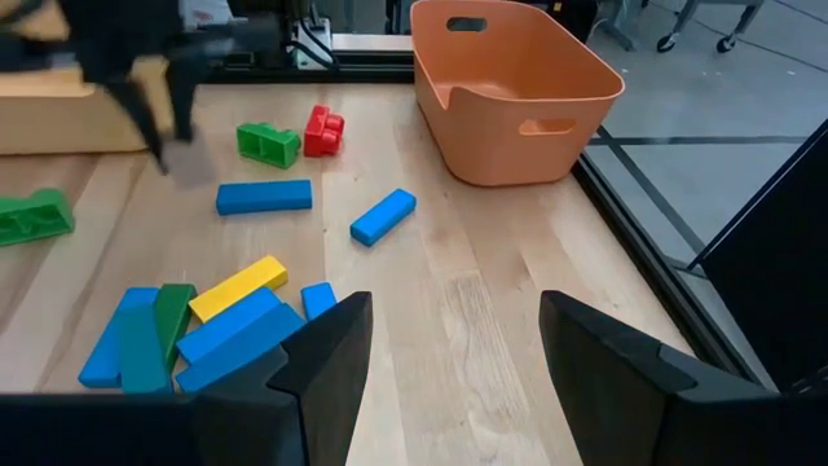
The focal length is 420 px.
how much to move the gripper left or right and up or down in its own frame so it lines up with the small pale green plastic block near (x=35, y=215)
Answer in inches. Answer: 13.5 inches left, 2.2 inches down
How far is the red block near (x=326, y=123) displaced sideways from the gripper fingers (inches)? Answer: 4.6 inches left
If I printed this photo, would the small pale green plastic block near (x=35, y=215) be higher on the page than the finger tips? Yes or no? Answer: yes
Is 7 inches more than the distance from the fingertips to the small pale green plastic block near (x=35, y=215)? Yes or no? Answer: no
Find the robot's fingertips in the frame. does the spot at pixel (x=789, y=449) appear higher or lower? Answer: lower
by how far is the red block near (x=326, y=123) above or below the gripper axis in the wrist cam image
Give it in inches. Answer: 0.2 inches up
